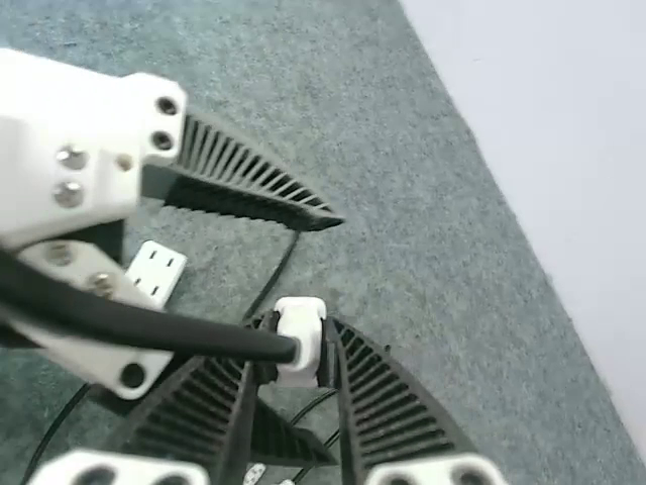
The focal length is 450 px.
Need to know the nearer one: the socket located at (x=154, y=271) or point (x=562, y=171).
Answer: Of the socket located at (x=154, y=271) and point (x=562, y=171), the one in front from the camera's view is the socket located at (x=154, y=271).
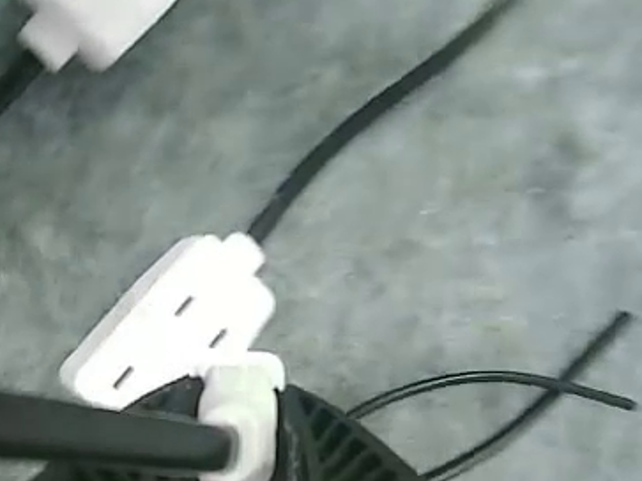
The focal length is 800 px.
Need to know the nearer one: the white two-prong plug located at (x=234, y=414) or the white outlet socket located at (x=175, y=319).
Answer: Of the white two-prong plug located at (x=234, y=414) and the white outlet socket located at (x=175, y=319), the one in front from the camera's view is the white two-prong plug.
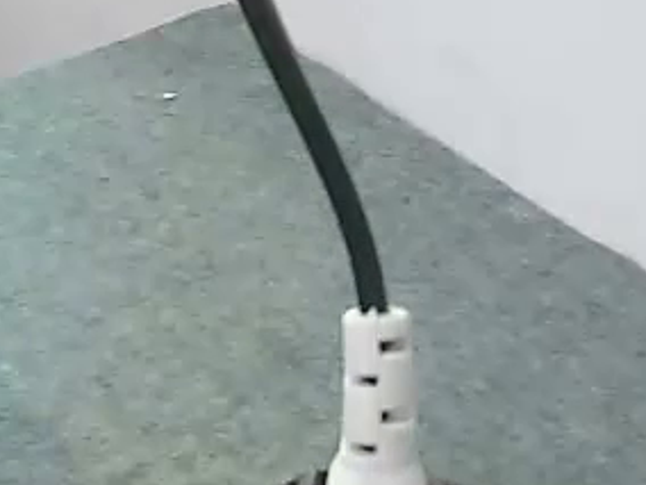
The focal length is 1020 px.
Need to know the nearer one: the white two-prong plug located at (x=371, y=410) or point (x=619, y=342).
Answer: Of the white two-prong plug located at (x=371, y=410) and point (x=619, y=342), the one in front from the camera's view is the white two-prong plug located at (x=371, y=410).
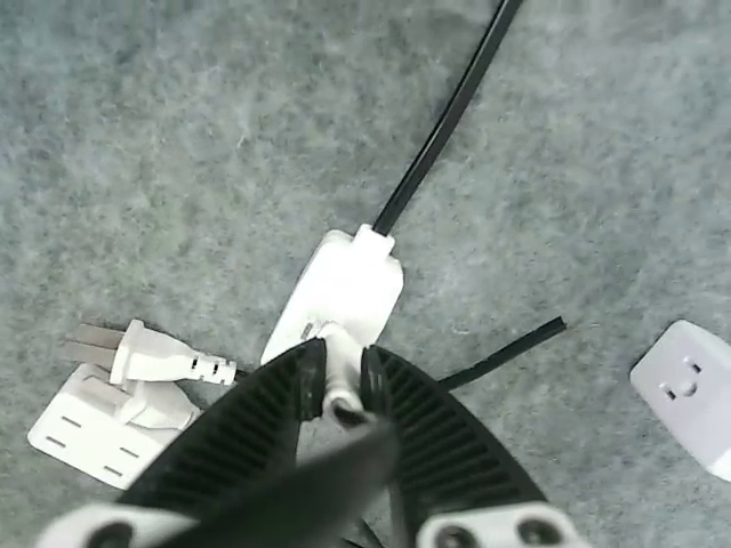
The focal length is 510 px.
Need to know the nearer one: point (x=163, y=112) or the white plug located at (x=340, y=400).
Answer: Of point (x=163, y=112) and the white plug located at (x=340, y=400), the one in front from the camera's view is the white plug located at (x=340, y=400).
